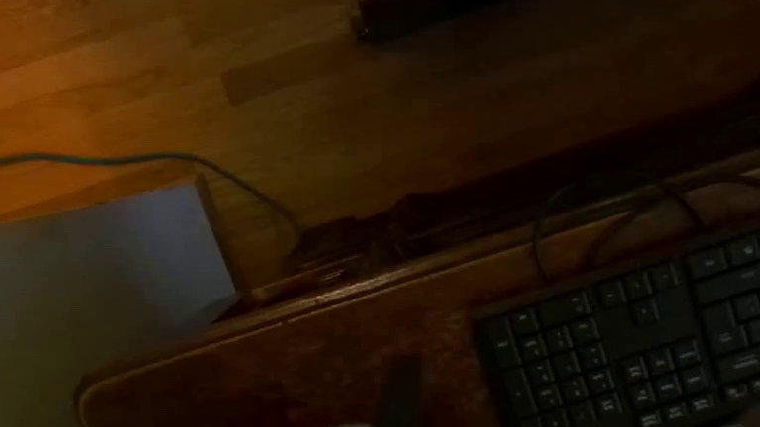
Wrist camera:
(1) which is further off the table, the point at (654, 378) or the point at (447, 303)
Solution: The point at (654, 378).
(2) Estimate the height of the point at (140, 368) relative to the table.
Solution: 0.000 m.
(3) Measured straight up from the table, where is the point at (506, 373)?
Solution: 0.025 m.
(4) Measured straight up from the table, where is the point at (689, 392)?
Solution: 0.024 m.
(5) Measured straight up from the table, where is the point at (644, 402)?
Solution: 0.024 m.
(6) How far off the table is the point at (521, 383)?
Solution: 0.025 m.
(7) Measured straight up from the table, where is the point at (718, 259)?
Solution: 0.022 m.
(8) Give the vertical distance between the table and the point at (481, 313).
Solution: 0.020 m.
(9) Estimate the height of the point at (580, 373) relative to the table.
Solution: 0.024 m.
